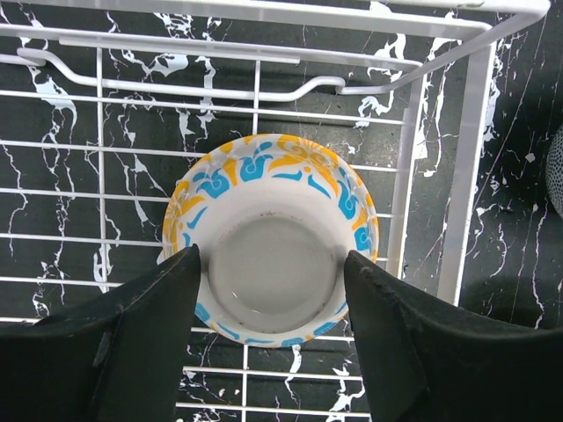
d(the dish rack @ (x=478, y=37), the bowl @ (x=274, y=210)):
95 mm
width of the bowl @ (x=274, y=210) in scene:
80 mm
